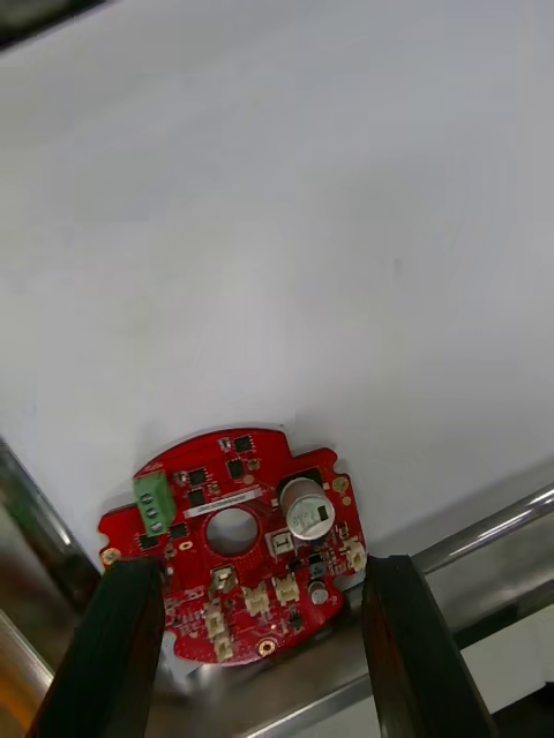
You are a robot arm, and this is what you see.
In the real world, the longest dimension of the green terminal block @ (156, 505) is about 1.9 centimeters.
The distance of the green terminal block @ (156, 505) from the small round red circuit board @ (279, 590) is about 5.6 centimeters.
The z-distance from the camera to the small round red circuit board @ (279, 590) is 16.1 centimeters.
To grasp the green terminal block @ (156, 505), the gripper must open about 1.1 centimeters.
